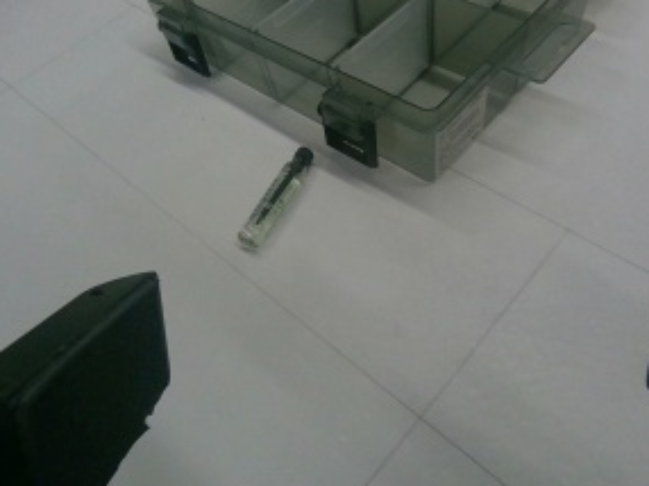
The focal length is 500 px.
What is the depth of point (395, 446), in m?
0.159
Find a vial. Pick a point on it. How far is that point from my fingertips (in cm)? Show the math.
Where the fingertips would meet: pixel (398, 294), depth ≈ 11.2 cm
Vial: pixel (273, 198), depth ≈ 21.0 cm
Forward = object depth − fingertip depth = 21.0 − 11.2 = 9.8 cm
Right of the fingertips ≈ -4.5 cm
Down from the fingertips ≈ -3.5 cm
Total distance = √(forward² + right² + down²) = √(9.8² + (-4.5)² + (-3.5)²) = 11.3 cm
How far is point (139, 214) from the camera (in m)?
0.224
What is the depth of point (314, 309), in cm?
18.8
